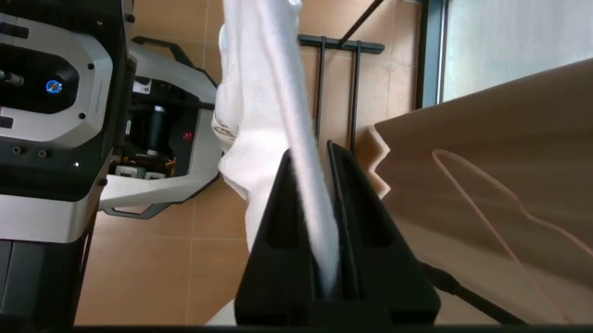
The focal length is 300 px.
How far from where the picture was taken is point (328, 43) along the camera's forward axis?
4.191 feet

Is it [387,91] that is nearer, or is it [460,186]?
[460,186]

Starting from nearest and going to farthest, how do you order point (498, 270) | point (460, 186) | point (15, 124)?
point (15, 124) → point (498, 270) → point (460, 186)

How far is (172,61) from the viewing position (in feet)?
3.223

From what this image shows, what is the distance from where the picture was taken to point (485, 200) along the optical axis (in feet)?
2.473

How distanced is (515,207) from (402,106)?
0.788 m

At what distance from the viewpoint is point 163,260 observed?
123.8 centimetres

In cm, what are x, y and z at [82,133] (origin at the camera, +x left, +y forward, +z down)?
(26.0, 36.3, -3.9)

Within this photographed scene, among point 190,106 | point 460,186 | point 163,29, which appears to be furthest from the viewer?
point 163,29

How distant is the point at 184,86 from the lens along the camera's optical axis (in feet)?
3.190

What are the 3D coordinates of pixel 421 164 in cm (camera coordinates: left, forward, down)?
(-44.0, 102.4, -0.4)

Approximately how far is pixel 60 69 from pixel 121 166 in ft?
2.412

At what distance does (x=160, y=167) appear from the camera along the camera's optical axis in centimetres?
108.0

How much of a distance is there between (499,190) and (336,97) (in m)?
0.773

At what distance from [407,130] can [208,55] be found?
848 mm

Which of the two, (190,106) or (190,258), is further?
(190,258)

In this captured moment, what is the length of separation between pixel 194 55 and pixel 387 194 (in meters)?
1.005

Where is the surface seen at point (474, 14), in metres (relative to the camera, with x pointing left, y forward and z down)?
(-0.742, 1.204, -0.619)

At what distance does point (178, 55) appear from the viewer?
1.005 m

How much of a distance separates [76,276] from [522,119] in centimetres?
85.2

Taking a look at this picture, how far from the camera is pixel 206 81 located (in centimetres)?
98.8

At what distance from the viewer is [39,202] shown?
0.334 m

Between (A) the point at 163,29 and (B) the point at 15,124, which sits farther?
(A) the point at 163,29
